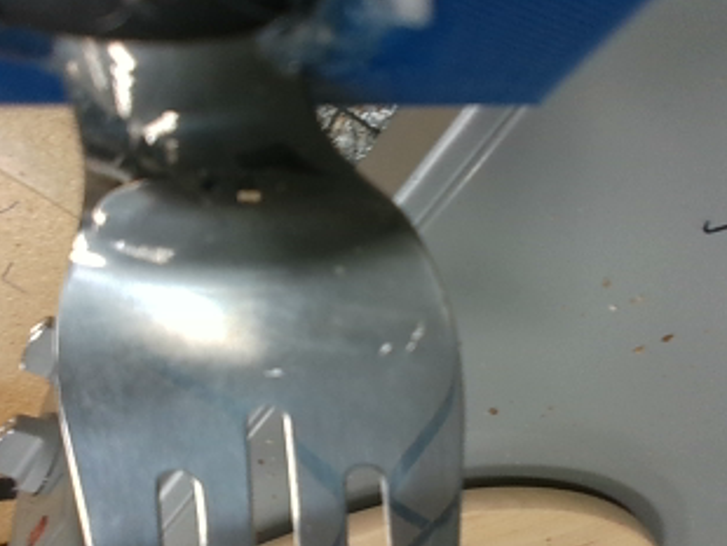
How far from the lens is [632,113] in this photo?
0.16 meters

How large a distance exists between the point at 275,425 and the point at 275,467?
0.057 ft

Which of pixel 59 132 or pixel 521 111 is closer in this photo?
pixel 521 111

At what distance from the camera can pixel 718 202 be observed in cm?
17.2

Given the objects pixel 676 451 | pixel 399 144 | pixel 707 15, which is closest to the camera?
pixel 707 15

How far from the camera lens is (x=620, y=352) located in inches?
7.84

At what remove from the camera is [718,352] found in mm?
199

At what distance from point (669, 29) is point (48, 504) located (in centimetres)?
28.2

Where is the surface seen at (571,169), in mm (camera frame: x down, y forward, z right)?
(-24, 167, 48)

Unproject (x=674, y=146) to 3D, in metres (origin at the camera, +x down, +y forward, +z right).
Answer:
(-0.029, 0.164, 0.071)

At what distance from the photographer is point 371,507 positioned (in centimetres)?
22.5

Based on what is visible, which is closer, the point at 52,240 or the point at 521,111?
the point at 521,111

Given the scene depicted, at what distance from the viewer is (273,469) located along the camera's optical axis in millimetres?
220

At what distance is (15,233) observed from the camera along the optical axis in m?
0.46

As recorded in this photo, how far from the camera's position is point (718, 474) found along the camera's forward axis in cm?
22.8

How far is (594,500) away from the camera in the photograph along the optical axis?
0.22m

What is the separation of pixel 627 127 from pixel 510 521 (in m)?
0.12

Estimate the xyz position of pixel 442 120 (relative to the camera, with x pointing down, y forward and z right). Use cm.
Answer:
(-3.5, 16.3, 1.8)

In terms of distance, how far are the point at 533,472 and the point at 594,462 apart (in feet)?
0.06

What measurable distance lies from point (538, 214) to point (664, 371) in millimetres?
67

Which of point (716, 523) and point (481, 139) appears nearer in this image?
point (481, 139)

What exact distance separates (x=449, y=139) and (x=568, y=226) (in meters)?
0.04

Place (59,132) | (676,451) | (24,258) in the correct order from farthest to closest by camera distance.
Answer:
(24,258)
(59,132)
(676,451)
